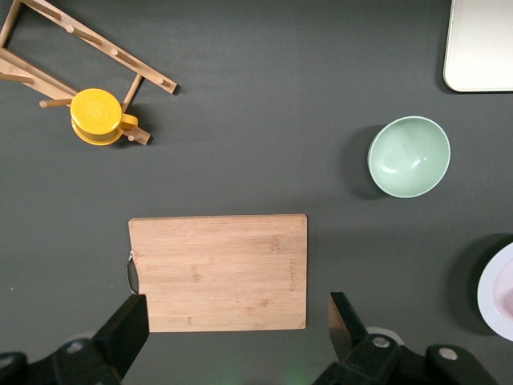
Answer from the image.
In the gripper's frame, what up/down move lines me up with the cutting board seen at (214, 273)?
0.123 metres down.
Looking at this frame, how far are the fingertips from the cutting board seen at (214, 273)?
0.445 metres.
